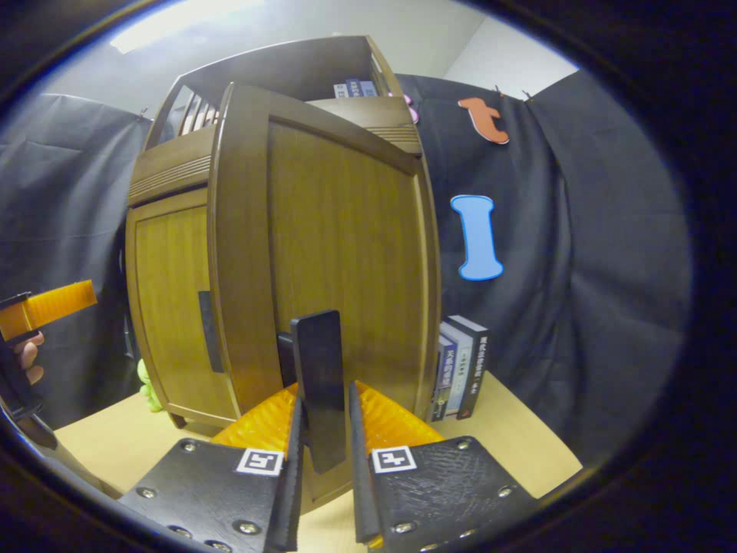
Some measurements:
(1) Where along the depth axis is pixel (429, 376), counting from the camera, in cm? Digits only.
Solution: 35.1
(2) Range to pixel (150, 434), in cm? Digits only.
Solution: 28.6
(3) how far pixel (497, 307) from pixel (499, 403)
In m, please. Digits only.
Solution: 0.351
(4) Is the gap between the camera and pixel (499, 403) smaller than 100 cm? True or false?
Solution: True.
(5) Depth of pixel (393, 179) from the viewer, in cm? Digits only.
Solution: 28.6
